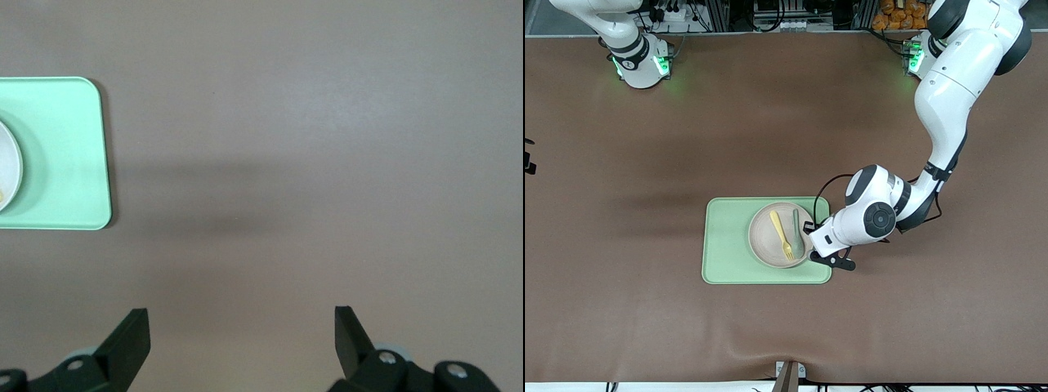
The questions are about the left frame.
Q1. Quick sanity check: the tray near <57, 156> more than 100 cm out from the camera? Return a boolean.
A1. False

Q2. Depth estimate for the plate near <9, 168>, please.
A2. 56.5 cm

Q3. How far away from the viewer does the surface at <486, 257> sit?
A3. 54.4 cm

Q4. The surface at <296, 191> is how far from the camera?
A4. 54.3 cm

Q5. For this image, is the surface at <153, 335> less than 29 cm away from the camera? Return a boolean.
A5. False

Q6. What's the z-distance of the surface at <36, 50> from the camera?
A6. 52.4 cm

